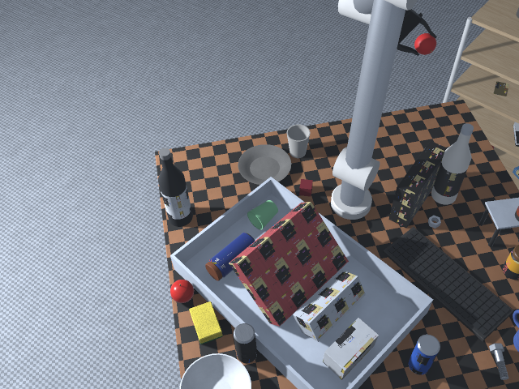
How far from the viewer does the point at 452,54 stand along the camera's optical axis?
3.48m

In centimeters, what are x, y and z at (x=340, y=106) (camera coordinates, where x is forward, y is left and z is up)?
(323.5, -45.7, 49.8)

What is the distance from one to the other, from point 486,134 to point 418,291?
132.6 centimetres

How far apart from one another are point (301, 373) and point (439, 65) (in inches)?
98.93

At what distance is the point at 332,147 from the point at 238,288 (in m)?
0.61

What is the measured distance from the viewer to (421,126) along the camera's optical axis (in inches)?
77.92

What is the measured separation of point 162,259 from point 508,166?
1.67 metres

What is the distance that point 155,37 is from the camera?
3.68 metres

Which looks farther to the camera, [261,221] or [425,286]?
[261,221]

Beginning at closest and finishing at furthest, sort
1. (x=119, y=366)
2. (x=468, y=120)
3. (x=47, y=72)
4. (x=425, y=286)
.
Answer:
(x=425, y=286) < (x=468, y=120) < (x=119, y=366) < (x=47, y=72)

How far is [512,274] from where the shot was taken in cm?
158.0

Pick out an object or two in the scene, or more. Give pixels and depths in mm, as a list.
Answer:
- plate (264,164): 1893 mm
- jar (226,254): 1607 mm

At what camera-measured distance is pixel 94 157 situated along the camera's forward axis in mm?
3063

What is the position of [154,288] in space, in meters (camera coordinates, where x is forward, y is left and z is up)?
(2.565, 0.472, -0.421)

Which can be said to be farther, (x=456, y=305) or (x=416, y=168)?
(x=416, y=168)

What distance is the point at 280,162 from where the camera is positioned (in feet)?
6.21

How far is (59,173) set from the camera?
300.2 centimetres

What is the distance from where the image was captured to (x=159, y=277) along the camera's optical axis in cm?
259.8
